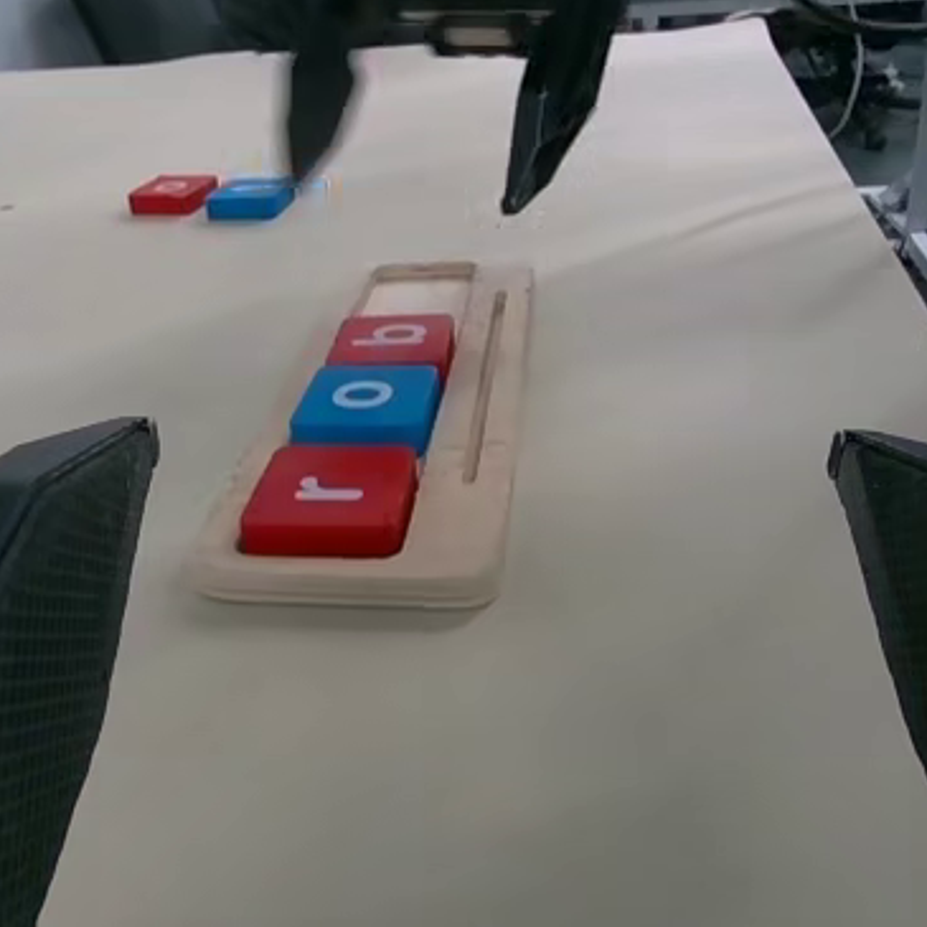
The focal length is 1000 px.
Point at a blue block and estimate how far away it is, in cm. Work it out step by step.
Position in the image: (354, 405)
Edge pixels: (302, 400), (434, 410)
Size in pixels = sqrt((434 - 302)^2 + (410 - 400)^2) = 132 px
Real size: about 3.0 cm
Depth = focal length * real size / size in pixels = 1000 * 3.0 / 132 = 22.7 cm
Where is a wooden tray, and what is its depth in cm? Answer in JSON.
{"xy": [450, 562], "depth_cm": 17.7}
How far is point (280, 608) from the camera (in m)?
0.180
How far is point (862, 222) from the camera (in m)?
0.332
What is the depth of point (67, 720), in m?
0.076
